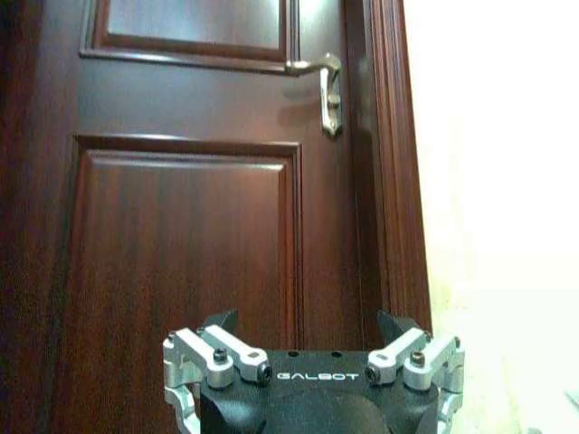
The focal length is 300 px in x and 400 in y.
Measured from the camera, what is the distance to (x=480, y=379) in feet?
1.45

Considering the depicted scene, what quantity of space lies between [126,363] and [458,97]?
2.201 feet

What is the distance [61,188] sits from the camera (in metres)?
0.52

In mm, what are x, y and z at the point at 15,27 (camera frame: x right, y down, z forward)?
(-515, -267, 546)

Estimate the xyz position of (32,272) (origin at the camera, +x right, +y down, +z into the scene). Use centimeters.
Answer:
(-43.6, 6.6, 48.6)

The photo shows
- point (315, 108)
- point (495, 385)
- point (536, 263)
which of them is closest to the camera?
point (495, 385)

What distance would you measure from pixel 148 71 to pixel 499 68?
0.67 metres

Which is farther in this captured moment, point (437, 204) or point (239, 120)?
point (239, 120)

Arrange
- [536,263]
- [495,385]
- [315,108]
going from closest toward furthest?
1. [495,385]
2. [536,263]
3. [315,108]

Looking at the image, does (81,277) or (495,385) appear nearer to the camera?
(495,385)

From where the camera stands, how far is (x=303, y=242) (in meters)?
0.56

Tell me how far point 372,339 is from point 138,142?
50.5cm

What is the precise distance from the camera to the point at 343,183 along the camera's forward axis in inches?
23.34

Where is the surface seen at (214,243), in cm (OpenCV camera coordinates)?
(-14.5, 3.3, 54.1)

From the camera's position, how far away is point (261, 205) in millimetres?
564

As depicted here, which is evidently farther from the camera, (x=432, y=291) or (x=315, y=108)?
(x=315, y=108)

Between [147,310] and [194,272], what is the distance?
0.09m

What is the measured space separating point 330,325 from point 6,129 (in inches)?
24.90

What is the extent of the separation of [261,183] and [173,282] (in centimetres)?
20.9

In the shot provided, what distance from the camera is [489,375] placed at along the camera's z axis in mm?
445

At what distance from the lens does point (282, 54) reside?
624 mm

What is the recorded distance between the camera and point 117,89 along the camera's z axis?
0.56 meters

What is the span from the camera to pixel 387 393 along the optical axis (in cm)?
11.6
